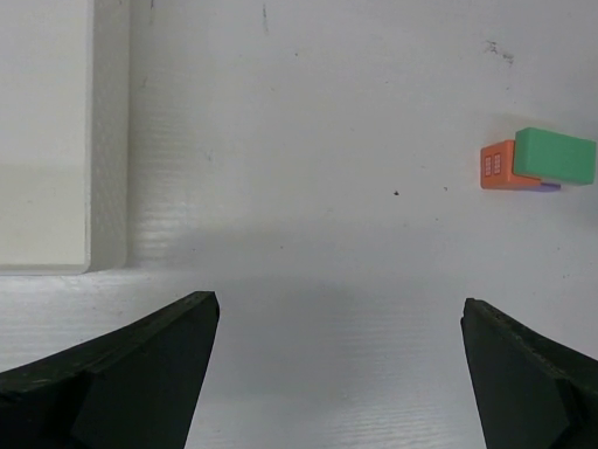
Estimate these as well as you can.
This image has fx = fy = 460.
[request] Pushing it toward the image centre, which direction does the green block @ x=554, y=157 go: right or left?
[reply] left
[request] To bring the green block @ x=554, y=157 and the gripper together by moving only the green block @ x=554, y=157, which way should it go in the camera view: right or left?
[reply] left
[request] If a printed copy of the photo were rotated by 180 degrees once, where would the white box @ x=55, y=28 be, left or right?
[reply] right
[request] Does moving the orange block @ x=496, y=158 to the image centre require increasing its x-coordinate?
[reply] no
